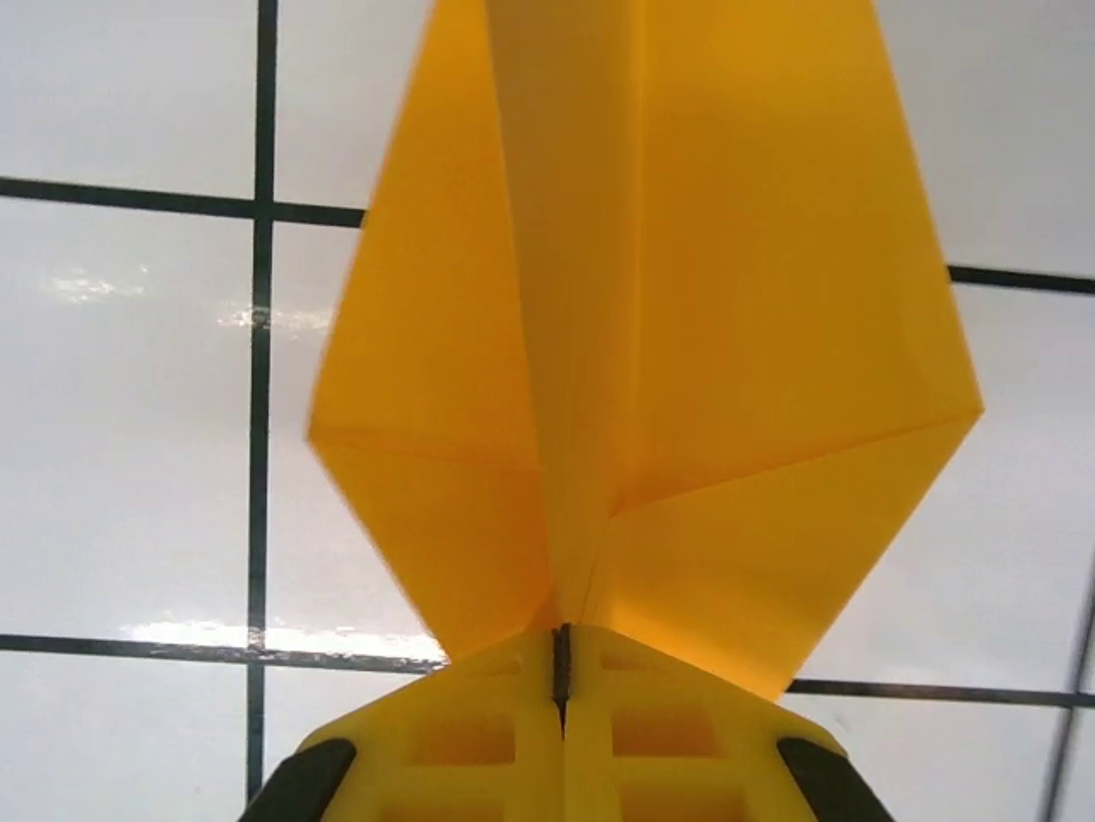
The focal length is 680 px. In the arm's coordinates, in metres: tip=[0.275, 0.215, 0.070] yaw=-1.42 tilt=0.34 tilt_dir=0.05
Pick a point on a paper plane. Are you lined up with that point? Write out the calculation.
Paper plane: pixel (685, 310)
Going straight down, the gripper lands at: (550, 549)
Gap right in the picture ~ 0.030 m
Gap up in the picture ~ 0.050 m
Picture right, in the arm's axes = (cos(yaw), sin(yaw)) = (cos(-1.42), sin(-1.42)) = (0.150, -0.989)
Picture up, in the arm's axes = (-sin(yaw), cos(yaw)) = (0.989, 0.150)
Move = gap right * picture right + gap up * picture up = 0.030 * (0.150, -0.989) + 0.050 * (0.989, 0.150) = (0.054, -0.022) m
New position = tip + move = (0.275, 0.215) + (0.054, -0.022) = (0.329, 0.193) m
Length of the move = sqrt(0.054**2 + (-0.022)**2) = 0.058 m
Lined up (within 0.02 m)? 0.058 >= 0.02, so no
